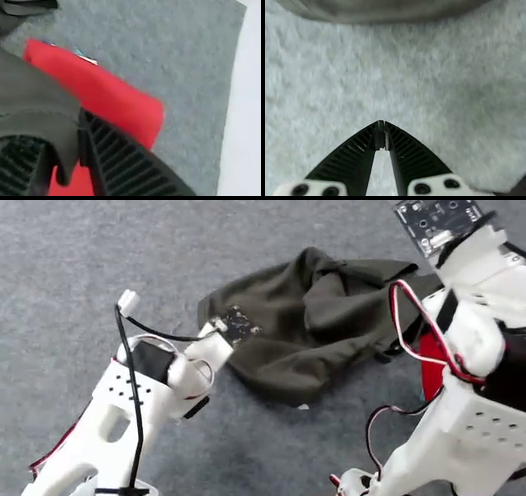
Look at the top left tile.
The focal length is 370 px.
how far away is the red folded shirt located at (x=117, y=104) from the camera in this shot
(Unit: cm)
35 cm

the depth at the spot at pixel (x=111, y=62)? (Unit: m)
0.46 m

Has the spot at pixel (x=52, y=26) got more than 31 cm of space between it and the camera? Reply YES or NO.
YES

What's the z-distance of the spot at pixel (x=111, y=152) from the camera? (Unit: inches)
4 in

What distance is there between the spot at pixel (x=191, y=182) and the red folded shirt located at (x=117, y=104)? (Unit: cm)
25 cm

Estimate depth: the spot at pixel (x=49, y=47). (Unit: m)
0.33 m

